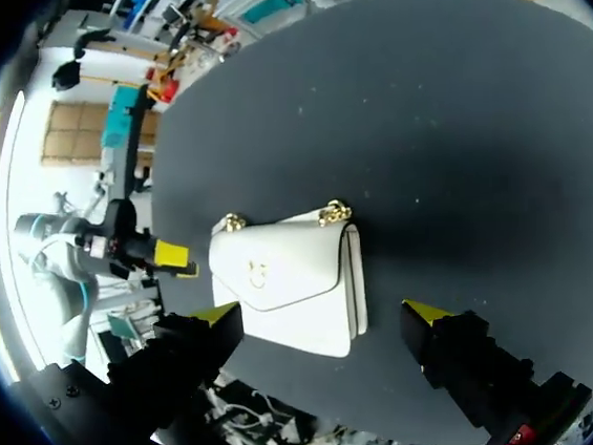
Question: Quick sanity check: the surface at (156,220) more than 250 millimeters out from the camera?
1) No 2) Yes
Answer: 2

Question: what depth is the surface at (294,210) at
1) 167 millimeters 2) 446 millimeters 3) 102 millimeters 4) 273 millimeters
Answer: 4

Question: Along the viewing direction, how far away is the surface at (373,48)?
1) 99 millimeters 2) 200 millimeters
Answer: 2

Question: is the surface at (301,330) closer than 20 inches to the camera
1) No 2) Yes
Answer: 2

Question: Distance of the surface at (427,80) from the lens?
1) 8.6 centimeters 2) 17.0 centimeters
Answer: 2

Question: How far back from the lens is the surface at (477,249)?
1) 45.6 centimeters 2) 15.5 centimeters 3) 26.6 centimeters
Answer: 2

